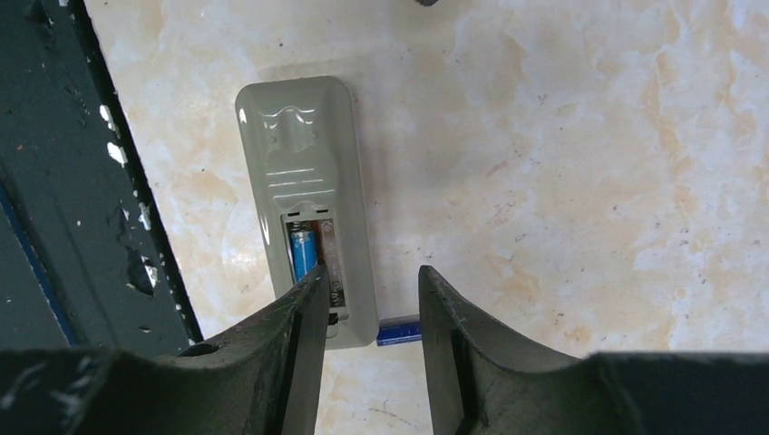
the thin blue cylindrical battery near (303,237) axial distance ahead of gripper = 27 mm
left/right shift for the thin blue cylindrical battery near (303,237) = left 33 mm
